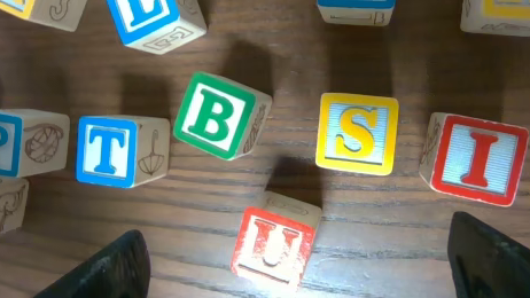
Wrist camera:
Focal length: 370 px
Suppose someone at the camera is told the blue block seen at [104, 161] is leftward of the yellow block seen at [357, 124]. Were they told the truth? yes
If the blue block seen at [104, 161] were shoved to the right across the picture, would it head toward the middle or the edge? the middle
